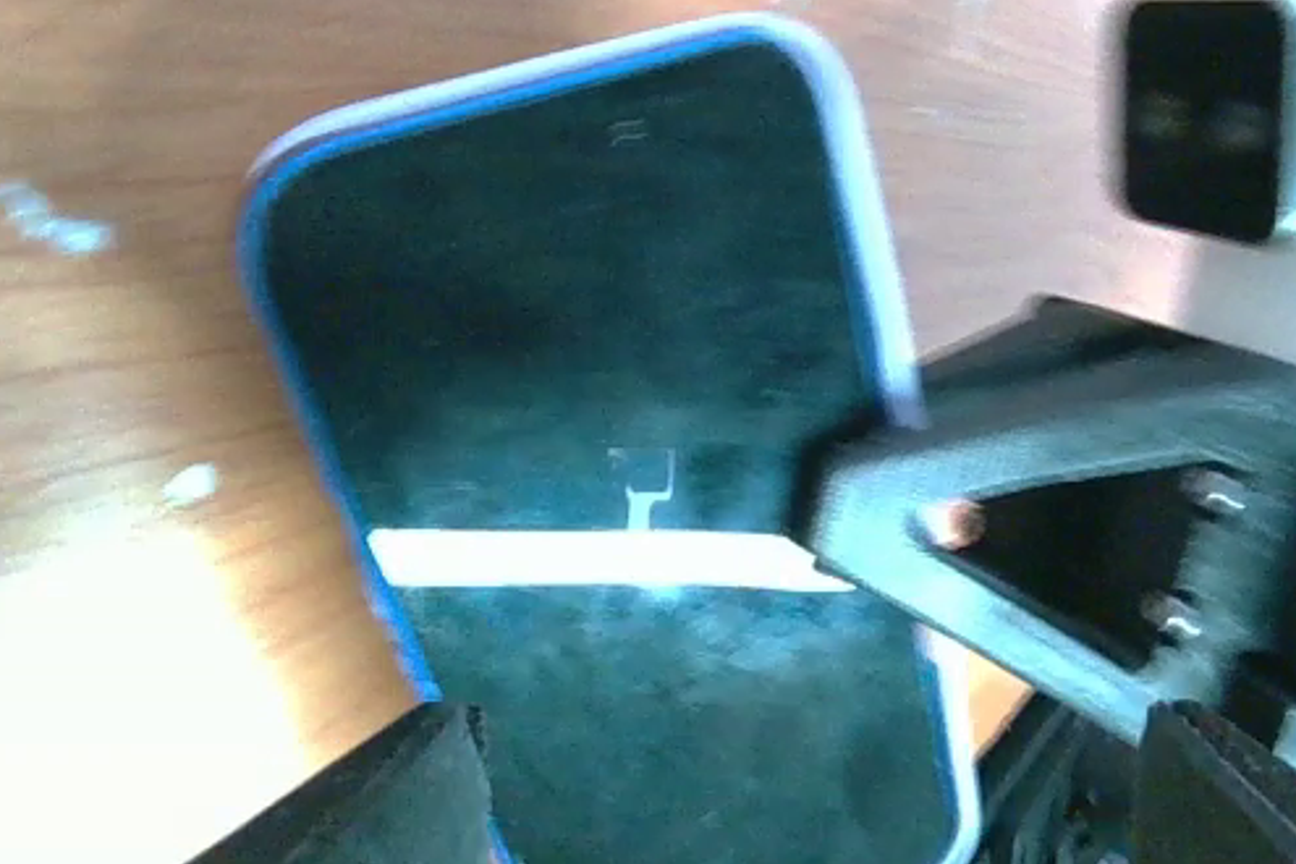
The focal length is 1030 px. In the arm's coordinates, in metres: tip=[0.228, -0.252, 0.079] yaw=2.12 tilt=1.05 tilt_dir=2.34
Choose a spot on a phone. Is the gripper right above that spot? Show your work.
Phone: pixel (577, 294)
Spot straight below the gripper: (386, 618)
Error right in the image ≈ 0.019 m
Error up in the image ≈ 0.039 m
Image right, in the arm's axes = (cos(yaw), sin(yaw)) = (cos(2.12), sin(2.12)) = (-0.522, 0.853)
Image up, in the arm's axes = (-sin(yaw), cos(yaw)) = (-0.853, -0.522)
Move = error right × image right + error up × image up = 0.019 × (-0.522, 0.853) + 0.039 × (-0.853, -0.522) = (-0.043, -0.004) m
Target = tip + move = (0.228, -0.252) + (-0.043, -0.004) = (0.185, -0.256) m
Length of the move = √((-0.043)² + (-0.004)²) = 0.043 m
Lined up (within 0.02 m)? 0.043 ≥ 0.02, so no
